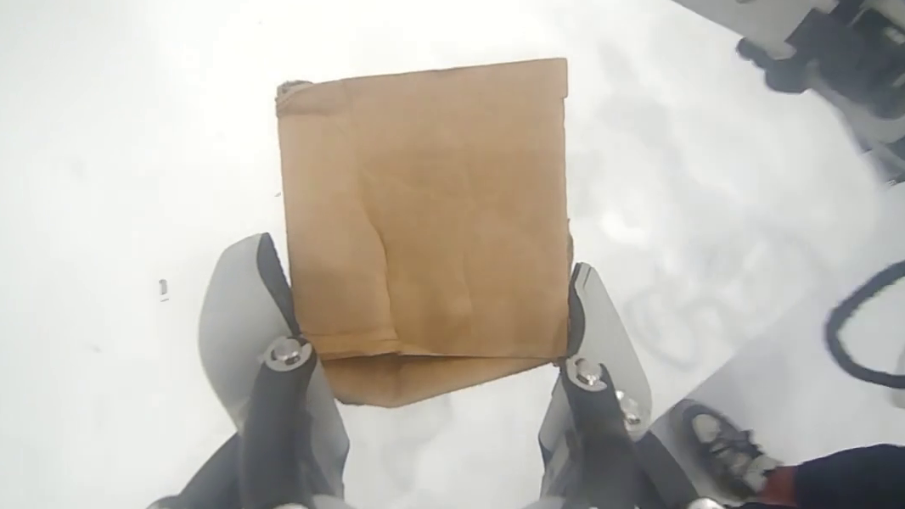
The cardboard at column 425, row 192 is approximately 76 mm in width.
